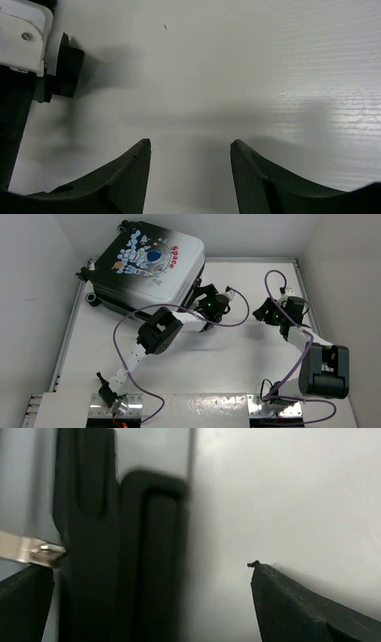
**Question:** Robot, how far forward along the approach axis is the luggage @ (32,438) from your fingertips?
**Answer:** The luggage @ (32,438): 3.7 centimeters.

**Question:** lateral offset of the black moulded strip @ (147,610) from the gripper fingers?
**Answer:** 0.3 centimeters left, more or less.

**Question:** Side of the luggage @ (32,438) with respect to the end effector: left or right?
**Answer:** Left, I think.

